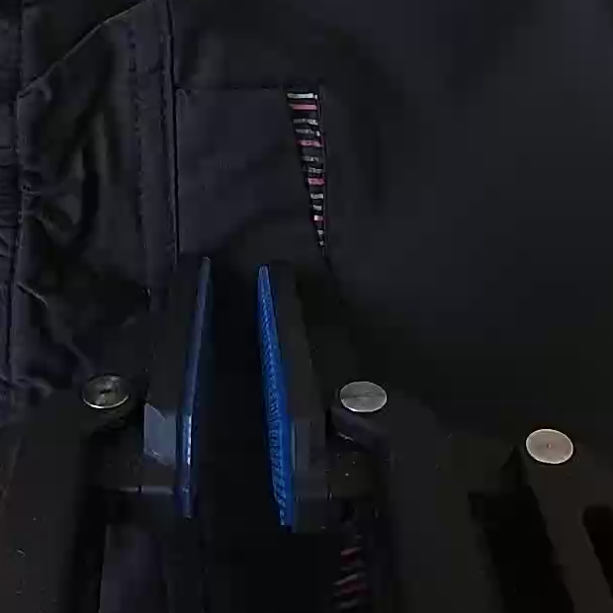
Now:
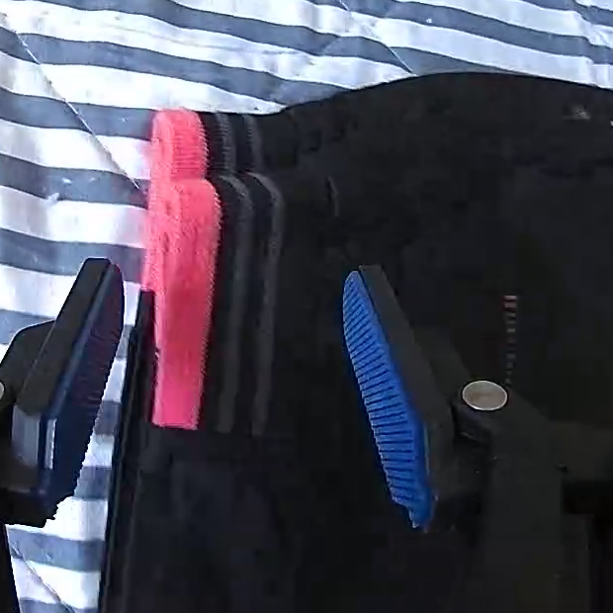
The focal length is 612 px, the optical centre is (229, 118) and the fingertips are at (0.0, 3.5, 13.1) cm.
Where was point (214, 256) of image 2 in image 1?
out of view
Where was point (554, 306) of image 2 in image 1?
[378, 108]
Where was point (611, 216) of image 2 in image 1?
out of view
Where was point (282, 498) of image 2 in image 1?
out of view
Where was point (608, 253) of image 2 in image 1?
[455, 38]
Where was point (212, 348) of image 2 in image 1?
out of view
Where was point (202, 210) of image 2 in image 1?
out of view
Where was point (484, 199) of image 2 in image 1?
out of view
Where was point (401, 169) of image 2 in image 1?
out of view
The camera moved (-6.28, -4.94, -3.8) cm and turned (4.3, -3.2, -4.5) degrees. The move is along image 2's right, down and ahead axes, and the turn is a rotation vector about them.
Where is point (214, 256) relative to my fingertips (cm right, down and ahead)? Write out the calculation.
In image 1: out of view, so can't triangulate
Estimated depth ≈ 13.8 cm
Right of the camera = (x - centre x) × depth / focal length = (214 - 229) × 13.8 / 612 = -0.3 cm
Down from the camera = (y - centre y) × depth / focal length = (256 - 118) × 13.8 / 612 = 3.1 cm
From the fingertips = (right, down, depth) - fingertips = (-0.3, 3.1, 13.8) - (0.0, 3.5, 13.1) = (-0.3, -0.4, 0.7) cm
Between the fingers? maybe
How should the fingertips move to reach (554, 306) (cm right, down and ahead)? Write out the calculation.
In image 1: (378, 108)
Lens distortion: too large to triangulate
Estimated depth ≈ 16.5 cm
Right of the camera ≈ 10.1 cm
Down from the camera ≈ 5.9 cm
From the fingertips = (right, down, depth) - fingertips = (10.1, 5.9, 16.5) - (0.0, 3.5, 13.1) = (10.1, 2.4, 3.4) cm
Between the fingers? no
